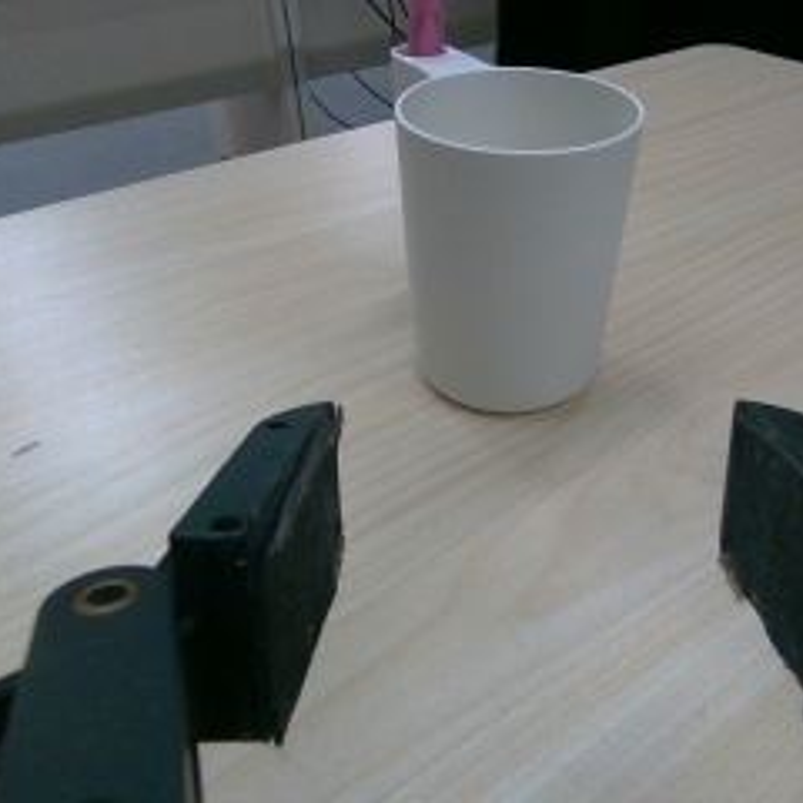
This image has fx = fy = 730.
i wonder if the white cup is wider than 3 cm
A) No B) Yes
B) Yes
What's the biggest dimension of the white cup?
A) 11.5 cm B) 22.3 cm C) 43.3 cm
A) 11.5 cm
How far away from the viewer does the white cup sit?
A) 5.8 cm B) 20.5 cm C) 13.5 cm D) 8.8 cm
B) 20.5 cm
